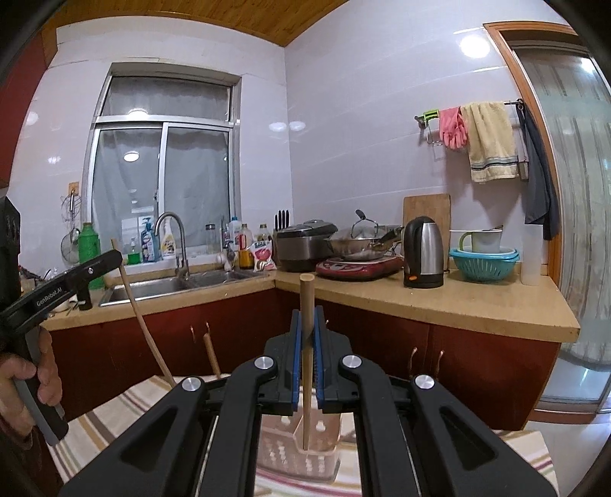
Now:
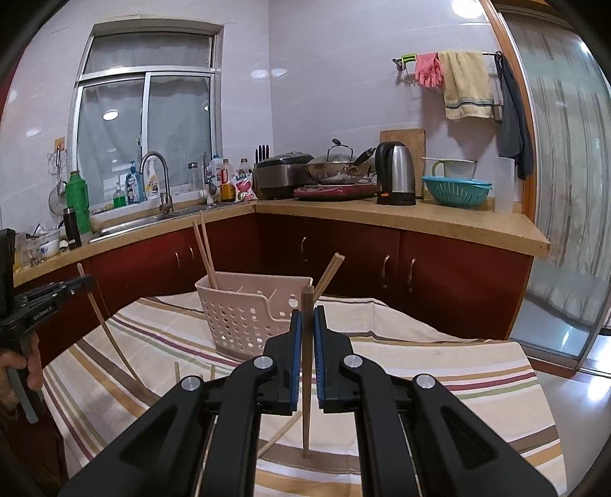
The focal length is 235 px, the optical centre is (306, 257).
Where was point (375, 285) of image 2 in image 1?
[400, 373]
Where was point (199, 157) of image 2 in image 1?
[217, 218]
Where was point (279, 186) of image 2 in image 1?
[300, 259]
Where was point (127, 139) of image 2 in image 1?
[143, 192]
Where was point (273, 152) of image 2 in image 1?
[293, 217]
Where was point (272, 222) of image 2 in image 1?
[293, 300]
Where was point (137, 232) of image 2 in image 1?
[150, 303]
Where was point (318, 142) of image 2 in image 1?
[339, 206]
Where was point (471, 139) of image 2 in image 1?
[497, 201]
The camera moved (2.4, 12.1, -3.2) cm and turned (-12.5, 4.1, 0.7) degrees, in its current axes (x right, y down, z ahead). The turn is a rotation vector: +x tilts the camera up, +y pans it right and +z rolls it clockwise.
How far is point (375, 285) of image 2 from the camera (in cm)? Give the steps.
Match in image 1: (400, 373)
Lens distortion: too large to triangulate
Depth by eye: about 72.3 cm
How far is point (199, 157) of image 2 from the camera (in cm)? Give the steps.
Match in image 1: (217, 218)
Lens distortion: too large to triangulate
Depth by eye: about 150.3 cm
